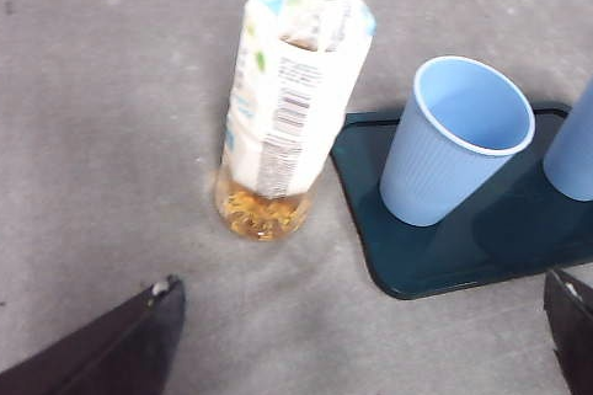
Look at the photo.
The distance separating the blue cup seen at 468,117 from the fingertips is 12 inches.
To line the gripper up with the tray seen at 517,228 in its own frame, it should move 5 inches right and 5 inches down.
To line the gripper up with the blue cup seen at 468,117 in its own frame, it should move 3 inches right and 2 inches down.
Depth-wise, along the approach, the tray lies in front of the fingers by 11 inches.
